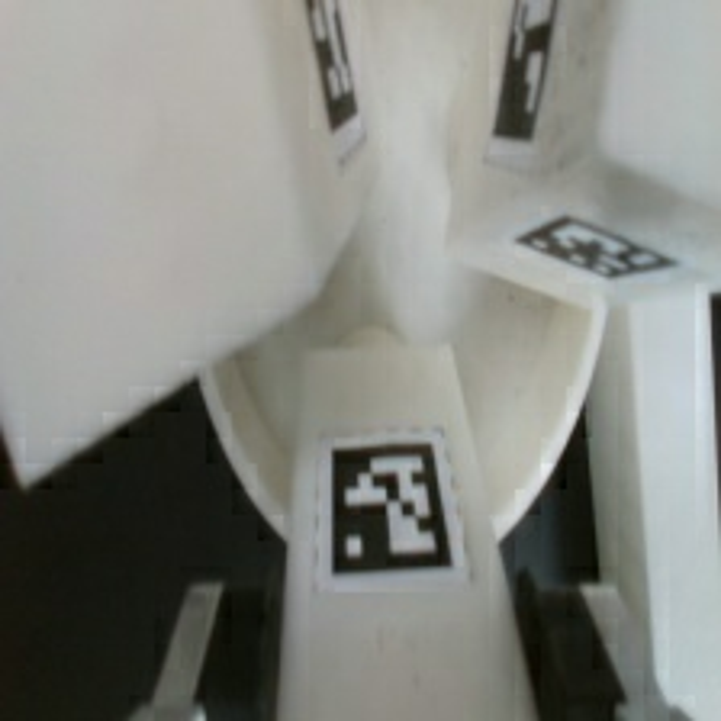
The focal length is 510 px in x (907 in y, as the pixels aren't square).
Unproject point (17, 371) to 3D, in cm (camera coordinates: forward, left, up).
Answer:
(5.4, 3.7, -0.1)

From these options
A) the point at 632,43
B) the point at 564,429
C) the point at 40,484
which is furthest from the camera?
the point at 40,484

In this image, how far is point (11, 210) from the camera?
51 mm

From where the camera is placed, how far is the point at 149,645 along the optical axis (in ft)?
0.527

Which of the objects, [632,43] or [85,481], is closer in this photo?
[632,43]

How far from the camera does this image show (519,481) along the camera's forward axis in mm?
129

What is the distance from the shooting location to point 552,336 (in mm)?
134

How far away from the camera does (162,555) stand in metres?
0.156

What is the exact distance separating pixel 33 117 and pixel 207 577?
12.1 cm

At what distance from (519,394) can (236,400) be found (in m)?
0.076

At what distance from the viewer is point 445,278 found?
0.465ft

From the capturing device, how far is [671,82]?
0.054 m

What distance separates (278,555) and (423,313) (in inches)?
2.46

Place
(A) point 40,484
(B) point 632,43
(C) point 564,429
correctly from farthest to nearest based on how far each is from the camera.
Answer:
(A) point 40,484
(C) point 564,429
(B) point 632,43

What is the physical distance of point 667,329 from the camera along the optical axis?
12.5 centimetres

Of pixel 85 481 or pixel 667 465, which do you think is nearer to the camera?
pixel 667 465

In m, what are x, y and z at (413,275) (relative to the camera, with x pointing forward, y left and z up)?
(0.141, -0.013, 0.012)

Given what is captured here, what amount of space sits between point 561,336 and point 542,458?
0.061ft

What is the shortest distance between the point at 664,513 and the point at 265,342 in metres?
0.108

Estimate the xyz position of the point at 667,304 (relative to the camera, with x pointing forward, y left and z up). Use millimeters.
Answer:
(124, -73, 7)

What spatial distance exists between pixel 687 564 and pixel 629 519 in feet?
0.049

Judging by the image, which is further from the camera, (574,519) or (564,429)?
(574,519)

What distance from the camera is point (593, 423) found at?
15.4 centimetres
